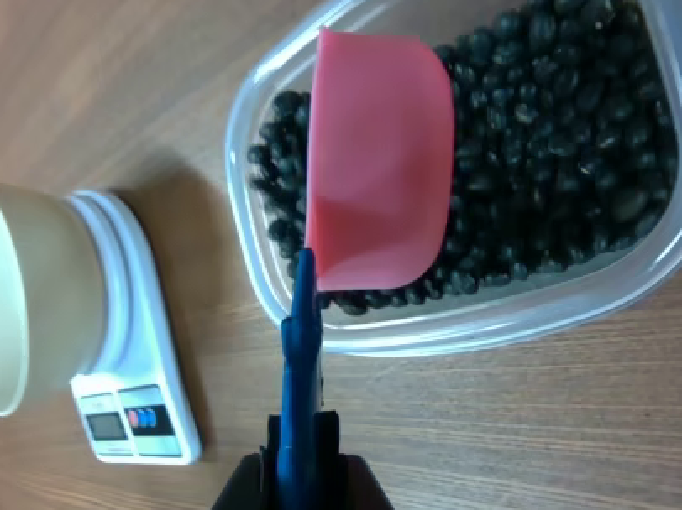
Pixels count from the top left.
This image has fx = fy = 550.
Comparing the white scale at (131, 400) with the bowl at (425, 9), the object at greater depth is the white scale.
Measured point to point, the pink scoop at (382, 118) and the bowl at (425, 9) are 7.6 centimetres apart.
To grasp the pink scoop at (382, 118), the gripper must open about 3.6 centimetres.
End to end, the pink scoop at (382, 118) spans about 6.3 centimetres.
